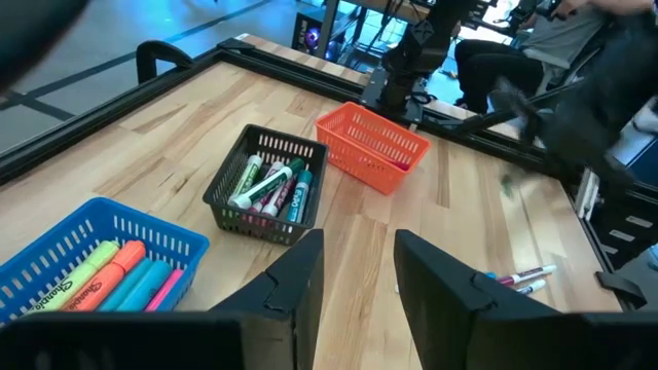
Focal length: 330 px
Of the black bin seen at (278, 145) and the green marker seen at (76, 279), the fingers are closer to the green marker.
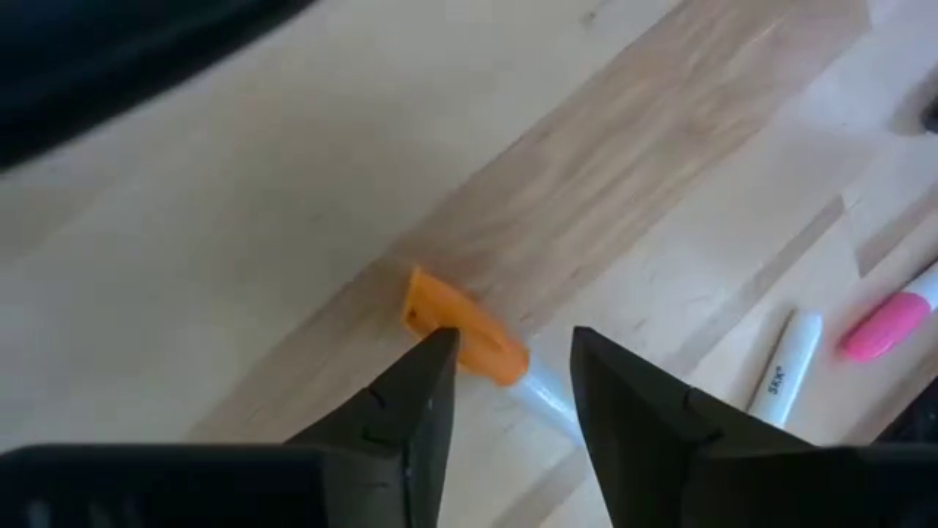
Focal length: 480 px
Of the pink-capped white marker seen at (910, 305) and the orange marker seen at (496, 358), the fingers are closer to the orange marker.
